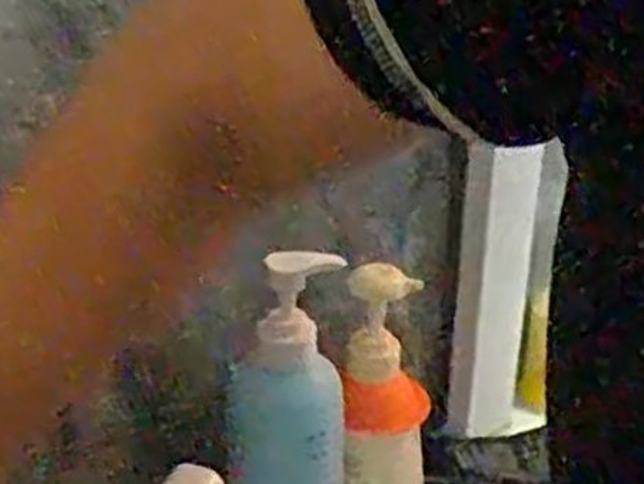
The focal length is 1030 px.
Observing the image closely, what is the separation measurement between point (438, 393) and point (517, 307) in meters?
0.085

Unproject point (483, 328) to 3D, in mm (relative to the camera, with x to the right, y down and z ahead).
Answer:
(116, 64, 771)

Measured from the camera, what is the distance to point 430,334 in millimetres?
750

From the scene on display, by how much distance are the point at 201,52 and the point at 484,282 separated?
353 mm

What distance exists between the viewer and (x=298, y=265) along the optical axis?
21.27 inches

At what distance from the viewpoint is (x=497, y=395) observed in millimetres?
795

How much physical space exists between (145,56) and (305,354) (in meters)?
0.192

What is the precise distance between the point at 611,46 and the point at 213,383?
0.963ft

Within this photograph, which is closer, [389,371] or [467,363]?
[389,371]

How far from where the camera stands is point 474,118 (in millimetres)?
326

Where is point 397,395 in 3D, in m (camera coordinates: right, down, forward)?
(0.045, 0.095, 0.641)

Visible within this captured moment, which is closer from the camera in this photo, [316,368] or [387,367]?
[316,368]

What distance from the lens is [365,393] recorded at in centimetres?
63.2

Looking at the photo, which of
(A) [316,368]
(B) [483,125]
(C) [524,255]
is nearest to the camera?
(B) [483,125]

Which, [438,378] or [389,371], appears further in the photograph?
[438,378]

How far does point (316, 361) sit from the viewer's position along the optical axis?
56.2 cm

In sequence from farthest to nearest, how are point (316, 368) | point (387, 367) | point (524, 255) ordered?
point (524, 255) > point (387, 367) > point (316, 368)

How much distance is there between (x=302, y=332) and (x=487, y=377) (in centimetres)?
27.1

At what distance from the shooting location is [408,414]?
64.5 centimetres

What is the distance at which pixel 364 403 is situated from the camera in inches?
24.94

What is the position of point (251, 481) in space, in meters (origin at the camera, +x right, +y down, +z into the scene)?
(-0.039, 0.132, 0.559)

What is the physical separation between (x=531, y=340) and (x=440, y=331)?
8.5 cm

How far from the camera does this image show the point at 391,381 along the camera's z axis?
0.637 m
